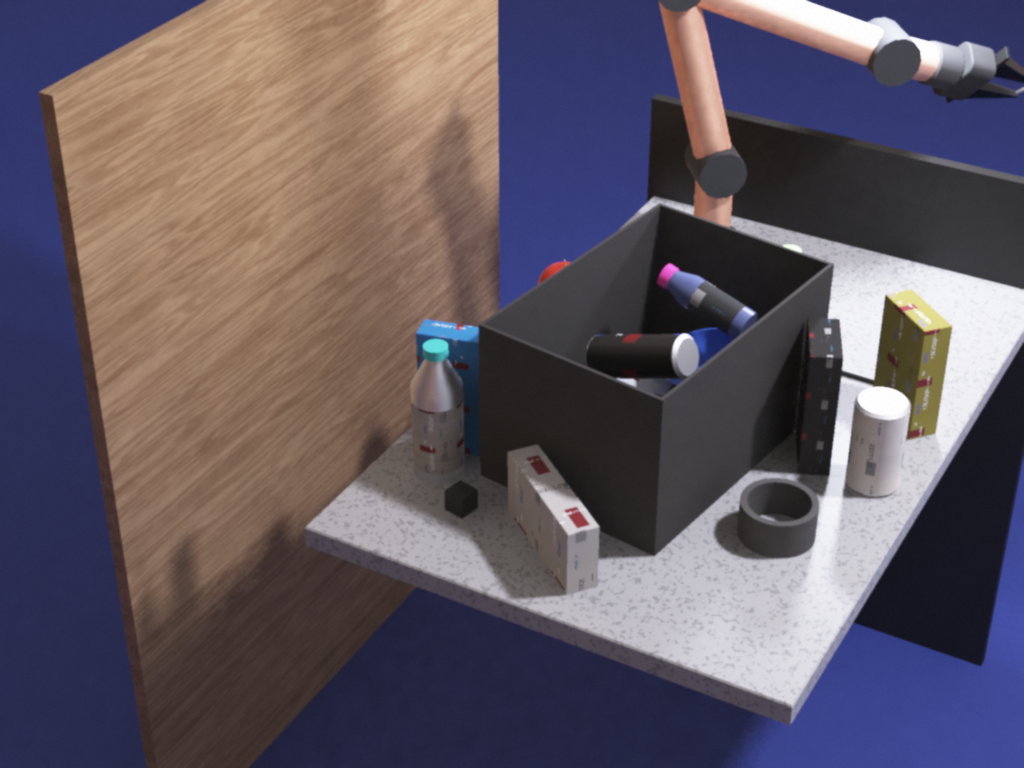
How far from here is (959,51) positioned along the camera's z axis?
2.563m

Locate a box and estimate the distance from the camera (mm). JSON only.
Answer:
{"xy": [553, 519], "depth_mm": 2040}

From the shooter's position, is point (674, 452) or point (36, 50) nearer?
point (674, 452)

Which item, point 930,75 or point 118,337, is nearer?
point 118,337

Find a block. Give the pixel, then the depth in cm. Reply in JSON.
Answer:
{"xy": [461, 499], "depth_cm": 215.7}

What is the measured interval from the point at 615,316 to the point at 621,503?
0.350 metres

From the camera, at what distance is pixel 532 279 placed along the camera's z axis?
404.5 centimetres

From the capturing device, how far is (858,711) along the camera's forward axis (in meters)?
2.908

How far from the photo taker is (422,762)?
9.239 ft

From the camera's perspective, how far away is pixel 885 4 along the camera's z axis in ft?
17.643

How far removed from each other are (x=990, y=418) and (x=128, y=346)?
51.54 inches

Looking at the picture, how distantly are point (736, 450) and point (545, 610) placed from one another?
33.5 cm

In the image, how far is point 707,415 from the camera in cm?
209.6

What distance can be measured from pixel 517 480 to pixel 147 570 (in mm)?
584

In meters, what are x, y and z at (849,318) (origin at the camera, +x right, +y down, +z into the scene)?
(0.476, -0.092, 2.550)

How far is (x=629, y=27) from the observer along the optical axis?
5236mm

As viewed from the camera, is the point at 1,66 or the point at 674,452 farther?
the point at 1,66

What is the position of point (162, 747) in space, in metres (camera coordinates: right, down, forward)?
(-0.496, 0.516, 2.568)

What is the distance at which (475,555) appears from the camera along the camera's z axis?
211.5cm
